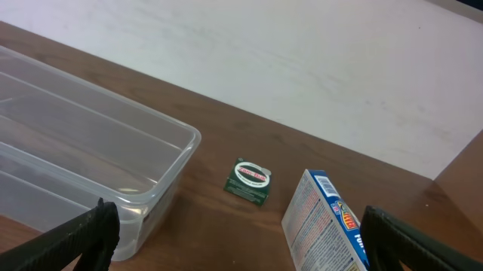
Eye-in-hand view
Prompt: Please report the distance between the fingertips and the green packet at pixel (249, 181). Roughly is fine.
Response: About 26 centimeters from the green packet at pixel (249, 181).

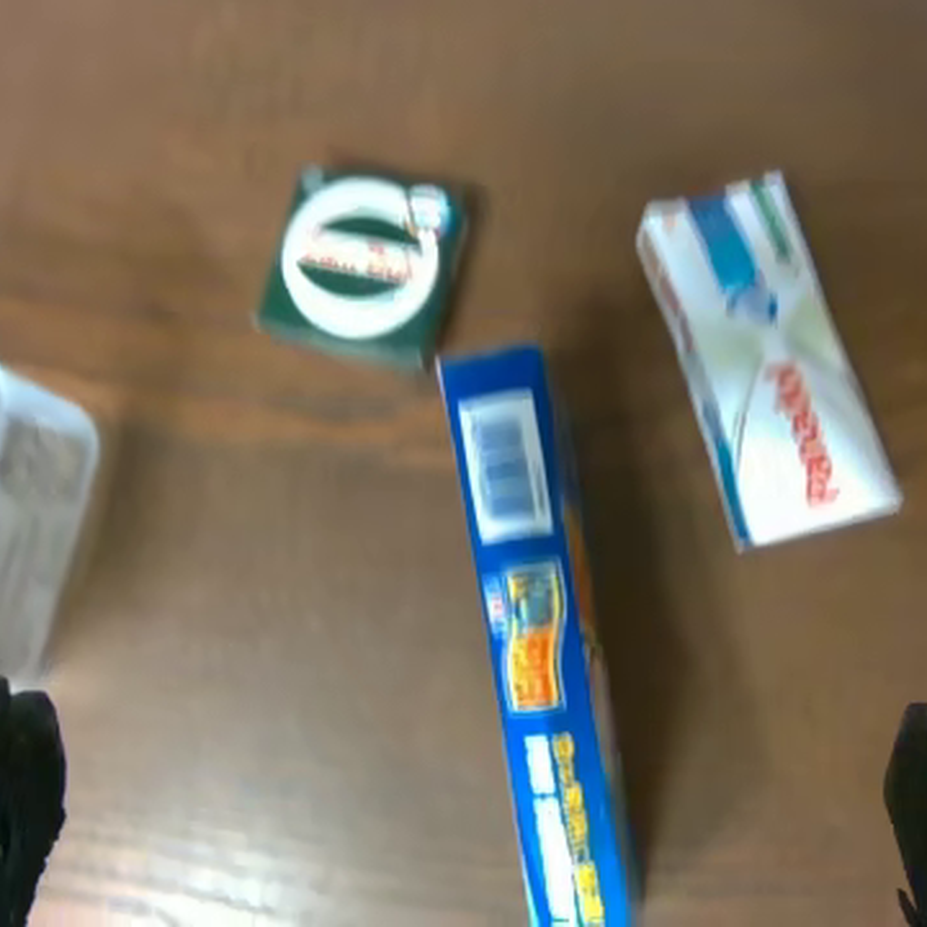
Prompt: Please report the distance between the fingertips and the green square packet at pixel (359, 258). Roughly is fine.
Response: About 24 centimeters from the green square packet at pixel (359, 258).

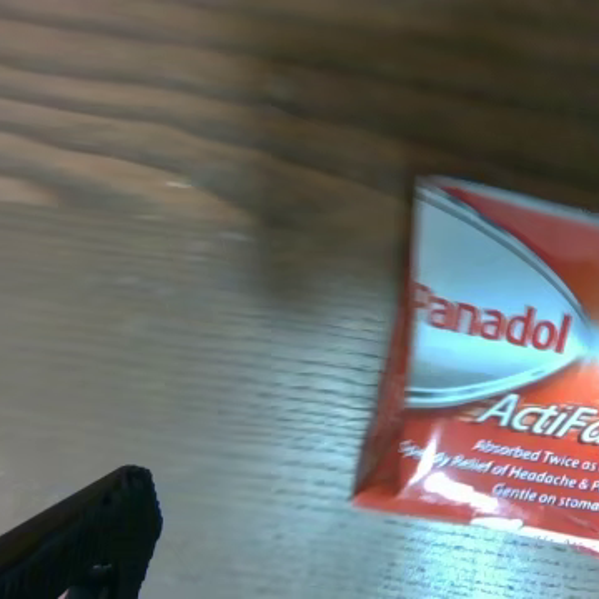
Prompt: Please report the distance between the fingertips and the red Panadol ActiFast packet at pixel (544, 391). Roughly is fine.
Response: About 5 centimeters from the red Panadol ActiFast packet at pixel (544, 391).

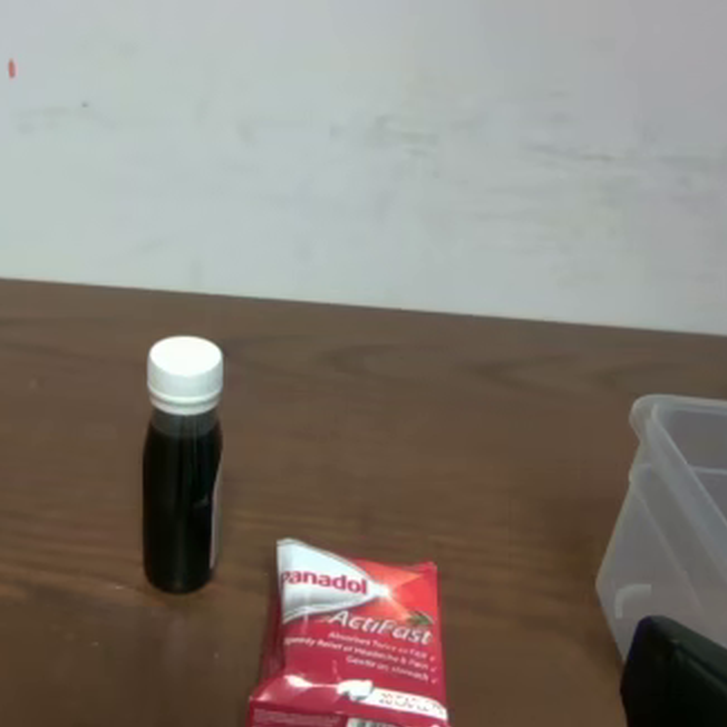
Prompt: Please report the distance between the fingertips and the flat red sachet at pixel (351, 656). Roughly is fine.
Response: About 18 centimeters from the flat red sachet at pixel (351, 656).

